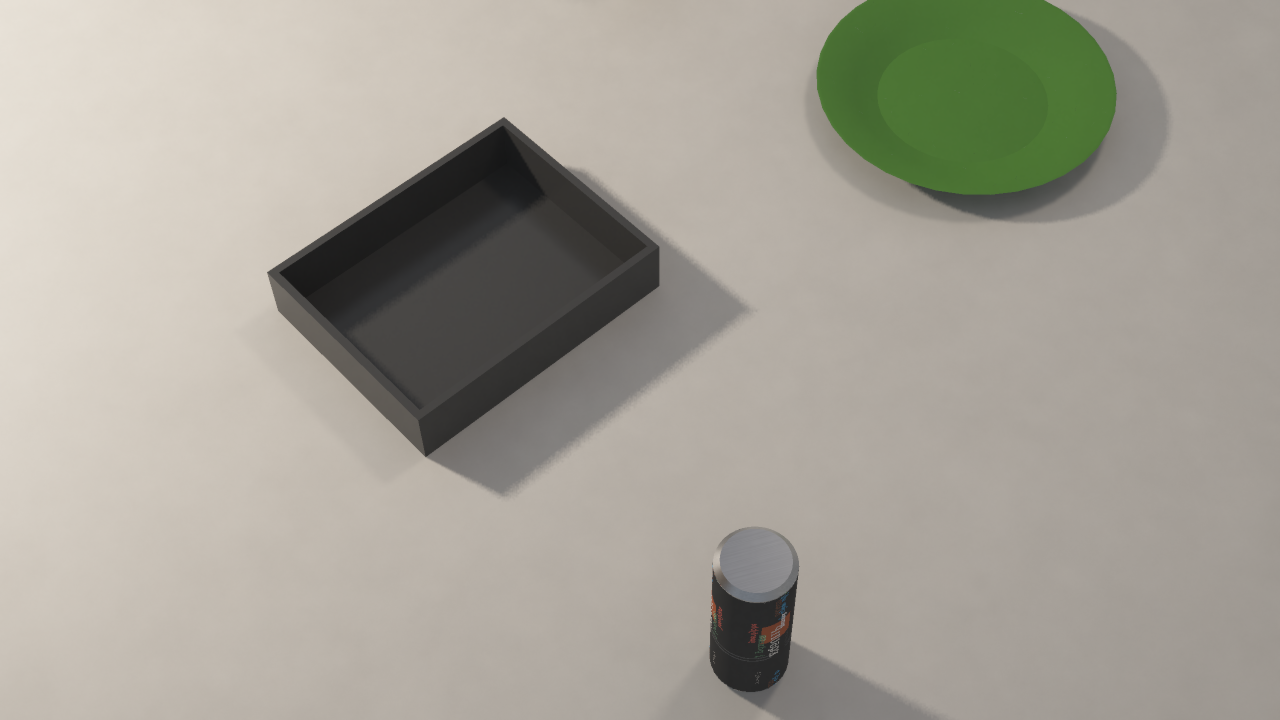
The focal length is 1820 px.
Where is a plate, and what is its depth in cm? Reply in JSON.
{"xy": [967, 91], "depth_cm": 152.3}
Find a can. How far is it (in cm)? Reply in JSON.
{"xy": [752, 608], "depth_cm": 111.2}
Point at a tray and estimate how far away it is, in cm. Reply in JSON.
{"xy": [465, 283], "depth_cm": 141.3}
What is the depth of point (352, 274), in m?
1.420
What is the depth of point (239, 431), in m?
1.339
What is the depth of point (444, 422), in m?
1.312
